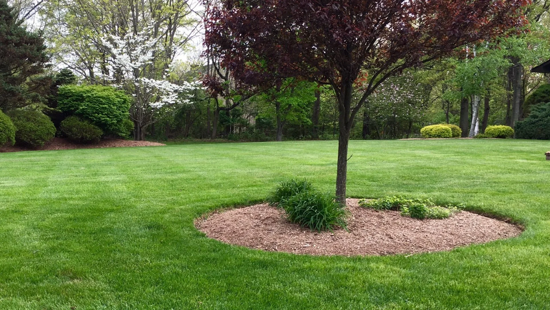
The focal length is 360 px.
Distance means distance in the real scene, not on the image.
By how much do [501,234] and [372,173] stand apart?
4.18 m

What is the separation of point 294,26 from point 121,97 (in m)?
16.8

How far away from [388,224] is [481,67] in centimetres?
1703

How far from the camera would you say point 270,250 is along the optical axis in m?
3.65

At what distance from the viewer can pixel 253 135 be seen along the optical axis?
2653 centimetres

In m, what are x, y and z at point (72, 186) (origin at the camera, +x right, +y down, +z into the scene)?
(-3.86, 0.60, 6.83)

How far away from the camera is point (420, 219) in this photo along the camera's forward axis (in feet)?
15.0

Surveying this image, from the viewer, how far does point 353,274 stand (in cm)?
299

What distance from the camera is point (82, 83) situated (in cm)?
2025

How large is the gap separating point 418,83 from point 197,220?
24.7 meters

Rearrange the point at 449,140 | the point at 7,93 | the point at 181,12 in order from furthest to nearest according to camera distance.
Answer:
1. the point at 181,12
2. the point at 449,140
3. the point at 7,93

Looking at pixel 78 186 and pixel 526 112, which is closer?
pixel 78 186

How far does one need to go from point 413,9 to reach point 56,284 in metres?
4.27

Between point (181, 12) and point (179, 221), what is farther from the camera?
point (181, 12)

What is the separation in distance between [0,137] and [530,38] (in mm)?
25276

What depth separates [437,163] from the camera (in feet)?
31.3

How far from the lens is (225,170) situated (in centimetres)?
894

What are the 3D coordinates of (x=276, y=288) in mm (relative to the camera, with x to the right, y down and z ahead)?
(12, 1029, 2760)

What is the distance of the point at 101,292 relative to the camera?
274 cm

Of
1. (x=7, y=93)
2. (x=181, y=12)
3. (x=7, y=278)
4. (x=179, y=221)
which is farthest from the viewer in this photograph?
(x=181, y=12)

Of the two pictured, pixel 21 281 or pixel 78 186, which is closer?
pixel 21 281

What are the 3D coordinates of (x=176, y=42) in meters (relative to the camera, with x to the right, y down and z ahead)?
(-6.28, -7.14, 22.88)

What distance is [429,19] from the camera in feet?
12.8
